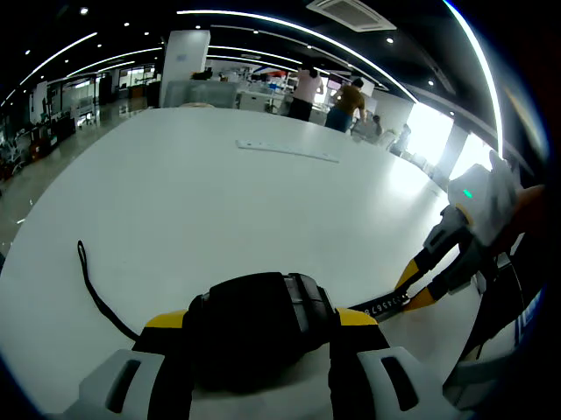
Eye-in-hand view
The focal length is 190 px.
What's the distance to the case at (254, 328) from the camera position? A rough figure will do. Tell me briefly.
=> 71 millimetres from the camera.
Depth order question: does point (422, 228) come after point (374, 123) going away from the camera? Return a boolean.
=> False
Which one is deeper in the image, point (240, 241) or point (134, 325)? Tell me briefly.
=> Farther: point (240, 241)
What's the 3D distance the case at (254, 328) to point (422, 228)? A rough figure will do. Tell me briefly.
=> About 495 millimetres apart.
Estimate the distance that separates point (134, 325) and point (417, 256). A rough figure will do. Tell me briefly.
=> Roughly 315 millimetres in a straight line.
